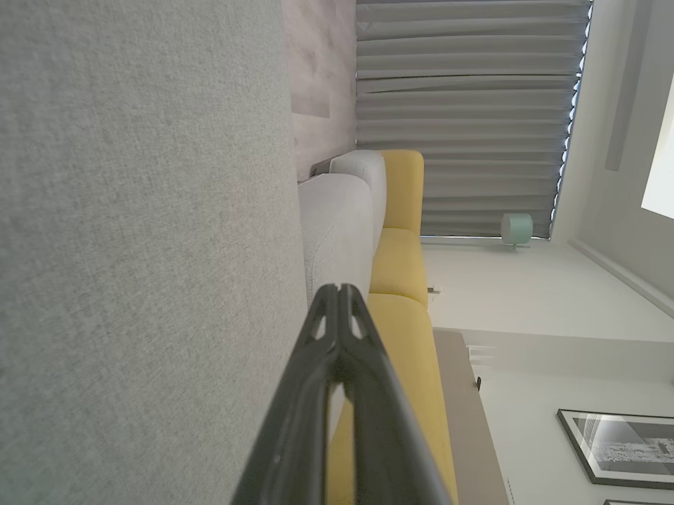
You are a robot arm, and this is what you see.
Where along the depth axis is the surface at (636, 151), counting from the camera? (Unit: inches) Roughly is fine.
106 inches
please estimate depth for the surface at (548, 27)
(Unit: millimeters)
2970 millimeters
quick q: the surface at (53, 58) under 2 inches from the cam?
no
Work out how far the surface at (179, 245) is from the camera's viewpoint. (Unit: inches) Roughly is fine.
7 inches
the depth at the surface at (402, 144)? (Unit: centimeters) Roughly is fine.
348 centimeters
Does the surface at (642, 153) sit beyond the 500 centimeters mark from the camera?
no
